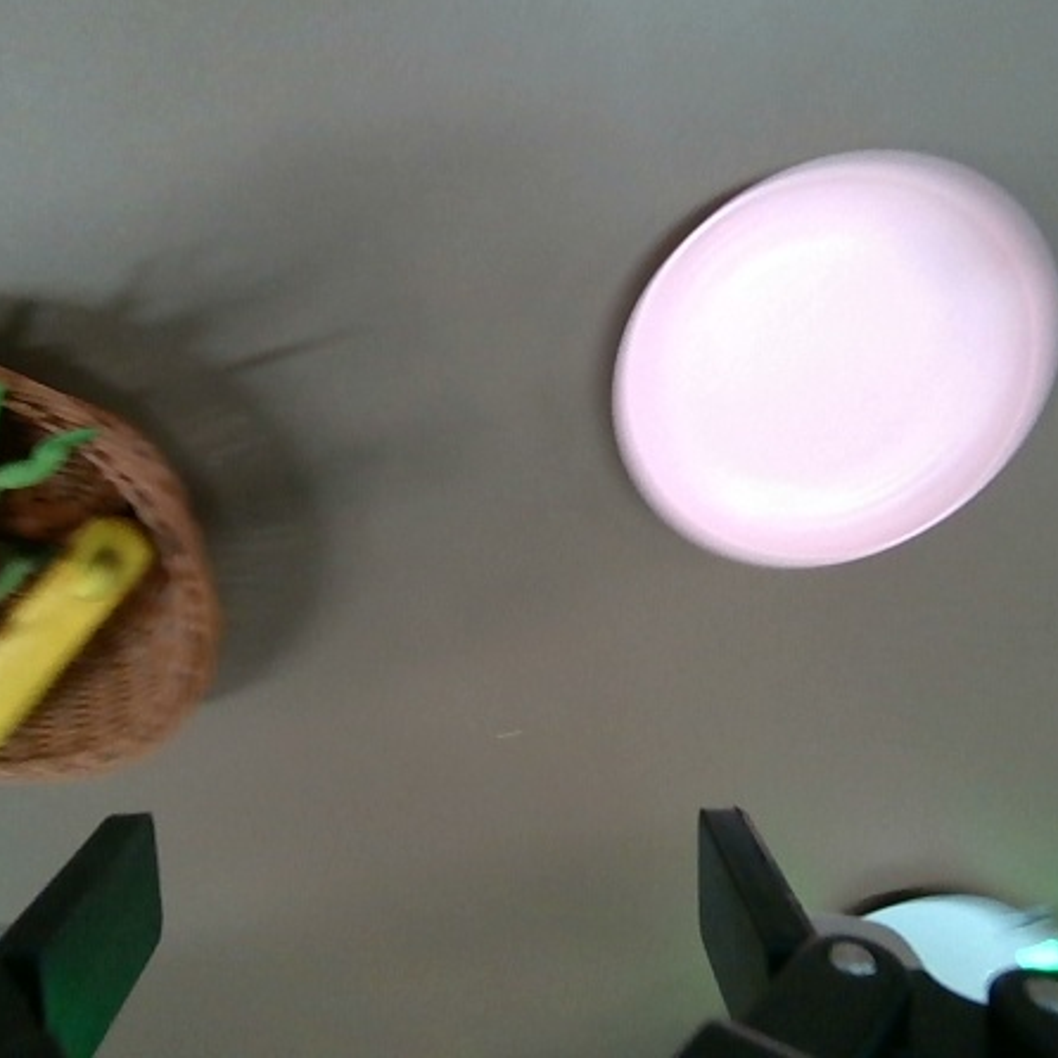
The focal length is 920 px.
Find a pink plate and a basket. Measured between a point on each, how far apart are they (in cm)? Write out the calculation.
Pink plate: at (840, 359), depth ≈ 43.5 cm
Basket: at (143, 672), depth ≈ 49.4 cm
Gap in the image plane ≈ 38.9 cm
Depth gap = 49.4 − 43.5 = 5.9 cm
Straight-line distance = √(gap in the image plane² + depth gap²) = √(38.9² + 5.9²) = 39.3 cm
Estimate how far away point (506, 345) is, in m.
0.443
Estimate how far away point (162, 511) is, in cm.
41.2
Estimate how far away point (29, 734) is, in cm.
50.5
